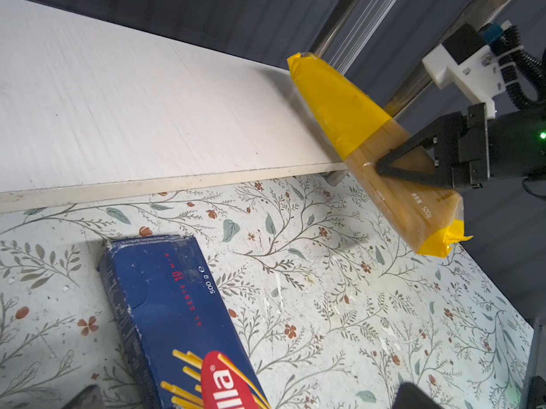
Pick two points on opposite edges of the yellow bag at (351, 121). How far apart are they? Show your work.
Real size ≈ 29.6 cm
Edge pixels: (295, 54), (453, 243)
Apparent size = √((453 - 295)² + (243 - 54)²) = 246 px
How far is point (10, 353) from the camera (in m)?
0.17
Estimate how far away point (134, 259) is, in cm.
20.3
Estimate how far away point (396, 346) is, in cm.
34.6
